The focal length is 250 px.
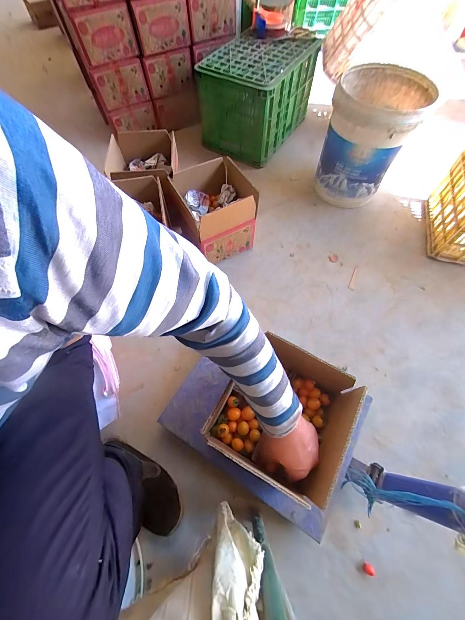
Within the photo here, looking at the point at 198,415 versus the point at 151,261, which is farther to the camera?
the point at 198,415

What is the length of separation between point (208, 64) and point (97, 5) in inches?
15.40

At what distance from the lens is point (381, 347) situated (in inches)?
31.07

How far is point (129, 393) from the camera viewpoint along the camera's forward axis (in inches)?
28.53

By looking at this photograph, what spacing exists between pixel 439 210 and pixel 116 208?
1.190m

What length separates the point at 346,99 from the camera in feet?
2.468

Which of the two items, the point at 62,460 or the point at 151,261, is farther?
the point at 62,460

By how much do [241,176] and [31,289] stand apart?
31.30 inches

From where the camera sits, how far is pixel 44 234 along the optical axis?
0.138m

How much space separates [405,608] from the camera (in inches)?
20.86

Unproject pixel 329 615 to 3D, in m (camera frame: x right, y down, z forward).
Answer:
(0.200, 0.631, 0.520)

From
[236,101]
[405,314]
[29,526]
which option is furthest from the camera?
[236,101]

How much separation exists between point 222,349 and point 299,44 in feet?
4.437

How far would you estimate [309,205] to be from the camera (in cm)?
105.7

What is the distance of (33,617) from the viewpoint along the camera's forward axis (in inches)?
8.16

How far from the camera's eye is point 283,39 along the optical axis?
3.332 ft

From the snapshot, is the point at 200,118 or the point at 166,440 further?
the point at 200,118

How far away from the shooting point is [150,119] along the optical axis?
3.954 ft

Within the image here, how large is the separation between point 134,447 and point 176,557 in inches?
10.07

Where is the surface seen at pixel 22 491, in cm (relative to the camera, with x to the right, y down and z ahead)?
(-22.0, 19.1, 26.4)

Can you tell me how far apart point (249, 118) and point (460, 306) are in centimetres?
105.2

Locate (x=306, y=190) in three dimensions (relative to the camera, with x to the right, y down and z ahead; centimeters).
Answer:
(32.2, -51.7, 109.3)

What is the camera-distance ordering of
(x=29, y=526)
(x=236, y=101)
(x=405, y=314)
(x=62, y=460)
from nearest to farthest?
1. (x=29, y=526)
2. (x=62, y=460)
3. (x=405, y=314)
4. (x=236, y=101)
